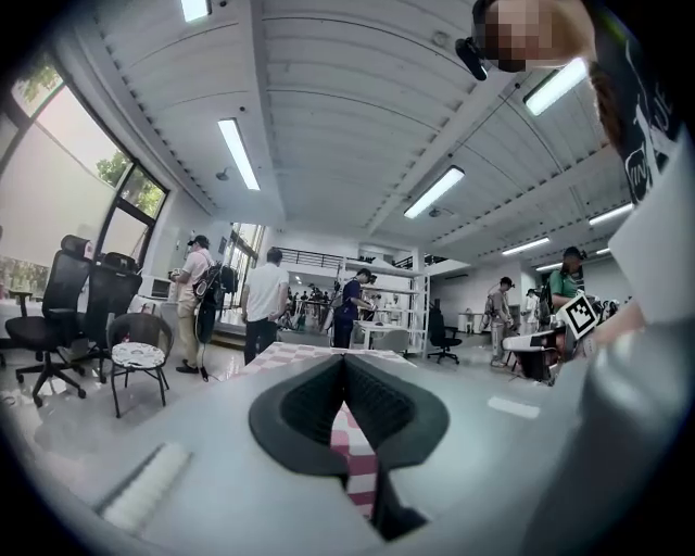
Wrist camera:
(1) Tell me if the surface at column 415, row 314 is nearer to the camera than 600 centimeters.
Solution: yep
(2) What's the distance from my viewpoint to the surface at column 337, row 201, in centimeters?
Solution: Close to 299.3 centimeters.
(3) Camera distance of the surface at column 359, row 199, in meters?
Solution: Approximately 2.867 meters.
